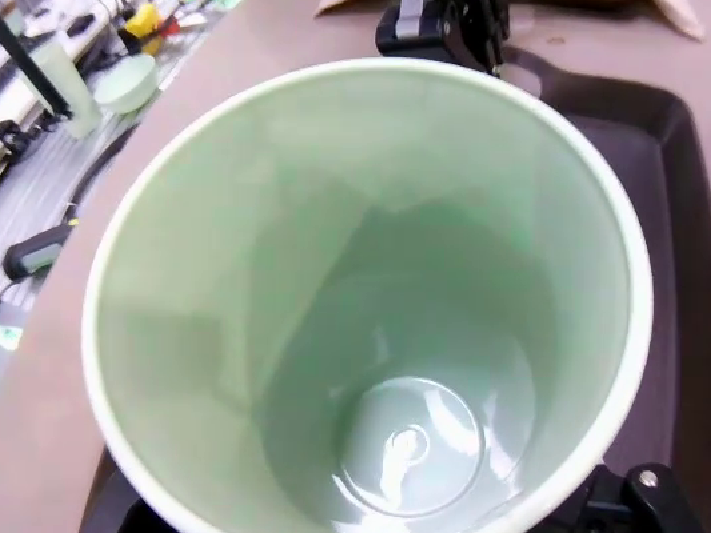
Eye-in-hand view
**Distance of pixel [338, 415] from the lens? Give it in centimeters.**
The depth is 17.2 centimeters.

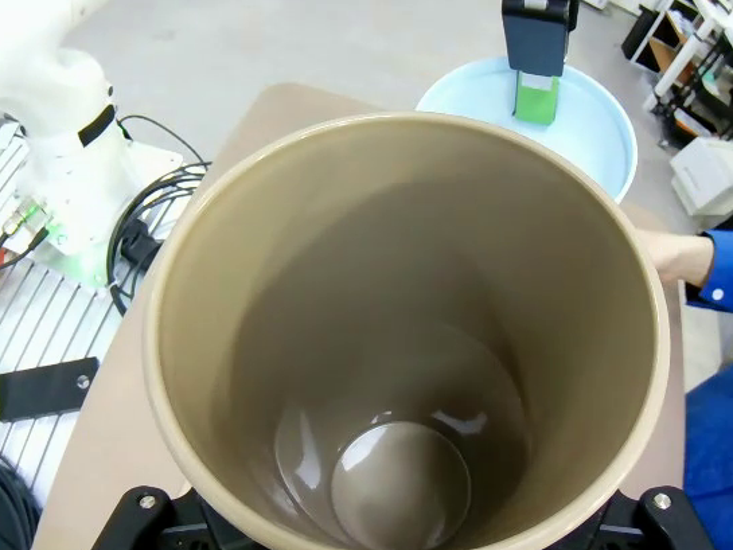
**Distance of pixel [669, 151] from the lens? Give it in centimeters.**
The depth is 215.4 centimeters.

